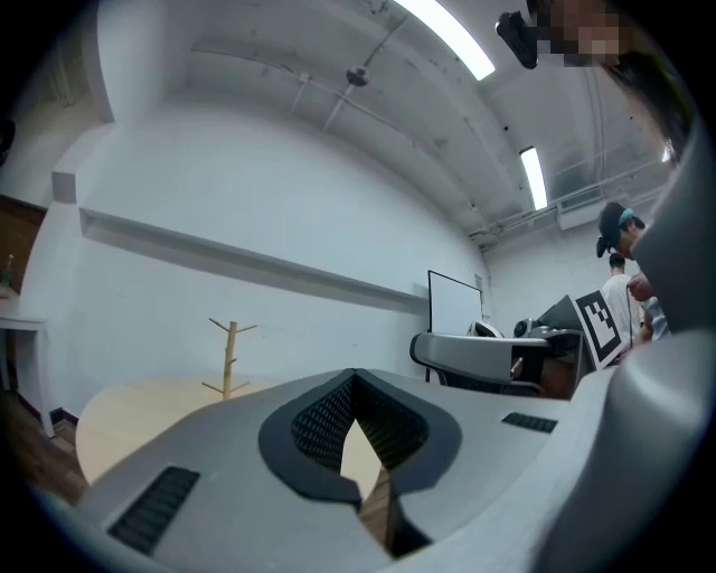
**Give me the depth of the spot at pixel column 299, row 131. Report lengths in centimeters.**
128.7

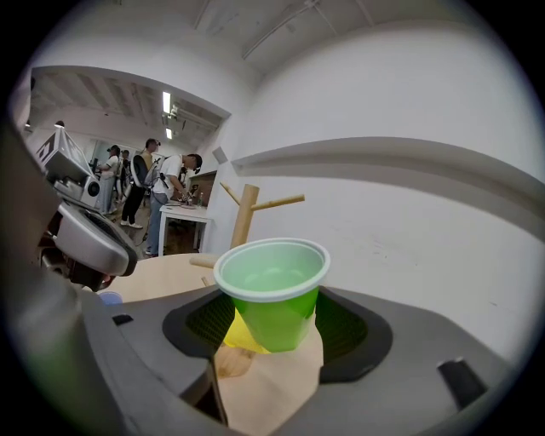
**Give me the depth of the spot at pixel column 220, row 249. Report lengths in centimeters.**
163.0

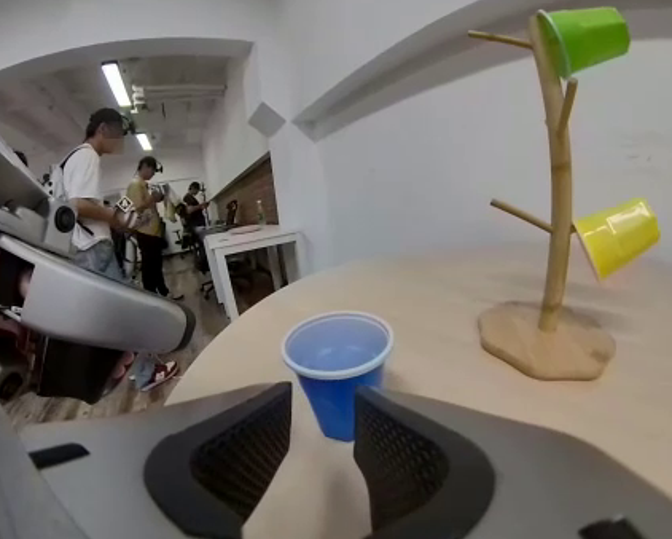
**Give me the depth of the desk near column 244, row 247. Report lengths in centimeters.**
132.5

